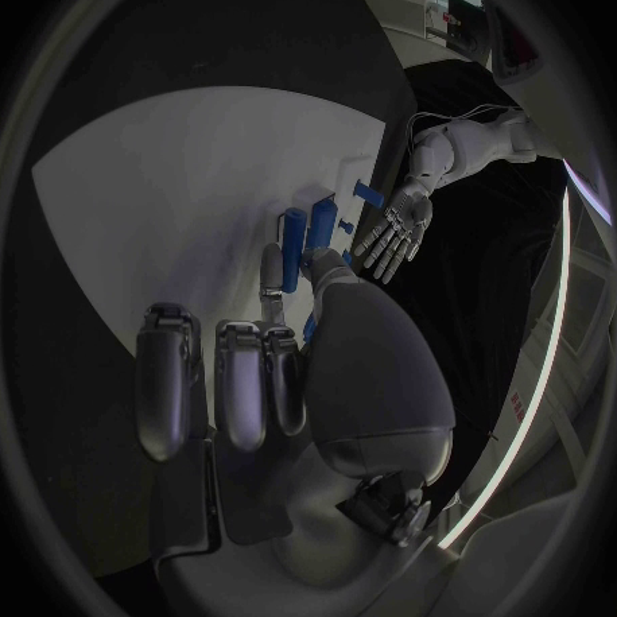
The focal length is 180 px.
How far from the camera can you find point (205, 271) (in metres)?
0.11

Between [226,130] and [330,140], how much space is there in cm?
11.9

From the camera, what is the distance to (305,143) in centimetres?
12.7

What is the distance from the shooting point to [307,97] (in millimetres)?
103

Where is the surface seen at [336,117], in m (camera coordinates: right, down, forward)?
(0.028, -0.151, 0.140)

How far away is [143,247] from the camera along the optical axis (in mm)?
64

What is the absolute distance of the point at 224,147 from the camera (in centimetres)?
7.7

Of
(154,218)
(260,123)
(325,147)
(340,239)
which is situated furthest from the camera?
(340,239)

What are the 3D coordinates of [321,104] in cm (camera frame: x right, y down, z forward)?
(1.2, -13.9, 11.6)

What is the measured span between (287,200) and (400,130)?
0.46 meters

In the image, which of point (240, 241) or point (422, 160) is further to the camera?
point (422, 160)

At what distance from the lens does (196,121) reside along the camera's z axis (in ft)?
0.19

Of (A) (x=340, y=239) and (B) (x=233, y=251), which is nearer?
(B) (x=233, y=251)

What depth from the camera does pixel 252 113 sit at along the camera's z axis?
0.258ft

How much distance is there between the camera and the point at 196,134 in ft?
0.20

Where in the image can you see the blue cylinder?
[298,237]

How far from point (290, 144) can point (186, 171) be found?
8.1 cm

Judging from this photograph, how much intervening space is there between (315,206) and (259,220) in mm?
51
